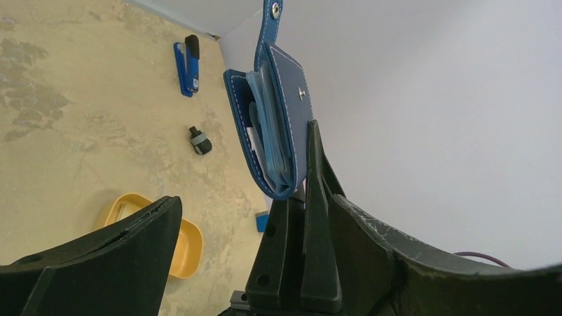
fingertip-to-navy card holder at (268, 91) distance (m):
0.060
